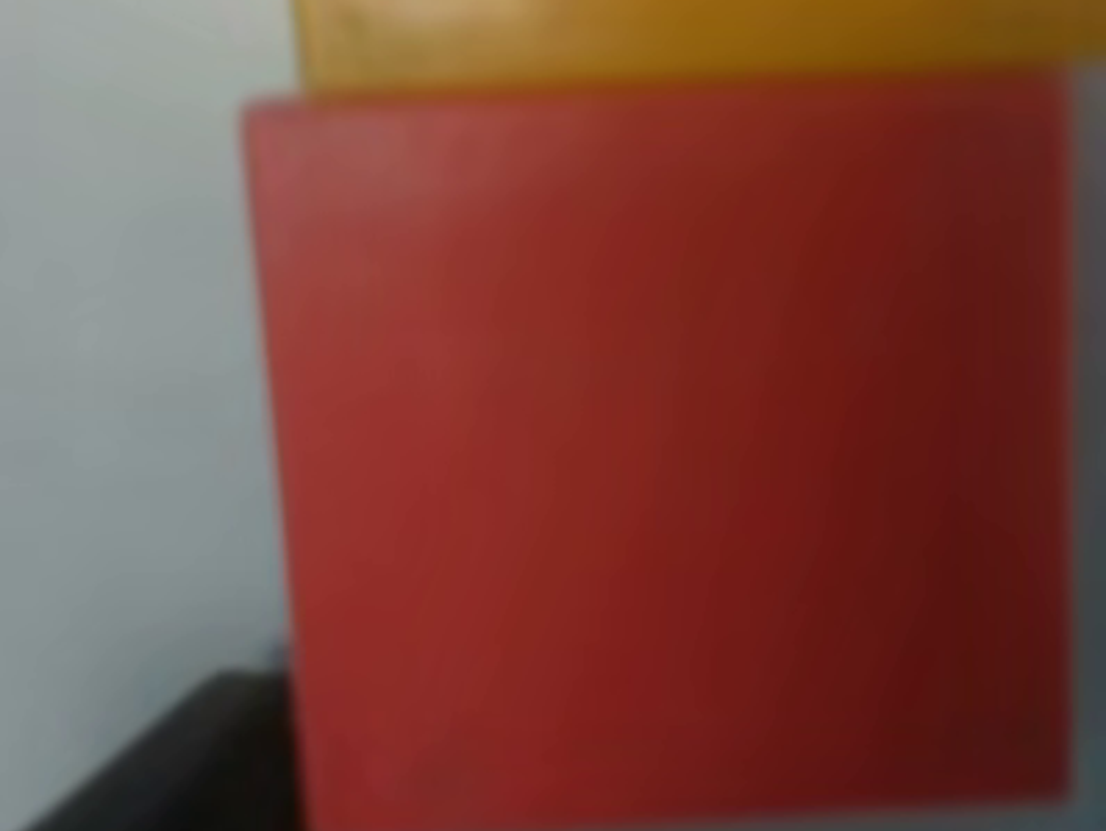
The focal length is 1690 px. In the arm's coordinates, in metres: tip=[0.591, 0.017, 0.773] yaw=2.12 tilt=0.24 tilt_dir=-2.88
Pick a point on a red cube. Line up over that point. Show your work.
Red cube: pixel (671, 465)
Going straight down, the gripper lands at: (779, 695)
Gap right in the image ≈ -0.009 m
Gap up in the image ≈ 0.027 m
Image right, in the arm's axes = (cos(yaw), sin(yaw)) = (cos(2.12), sin(2.12)) = (-0.522, 0.853)
Image up, in the arm's axes = (-sin(yaw), cos(yaw)) = (-0.853, -0.522)
Move = gap right · image right + gap up · image up = -0.009 · (-0.522, 0.853) + 0.027 · (-0.853, -0.522) = (-0.018, -0.022) m
New position = tip + move = (0.591, 0.017) + (-0.018, -0.022) = (0.573, -0.005) m
Distance to move = √((-0.018)² + (-0.022)²) = 0.028 m
Lined up before moving (within 0.02 m)? 0.028 ≥ 0.02, so no
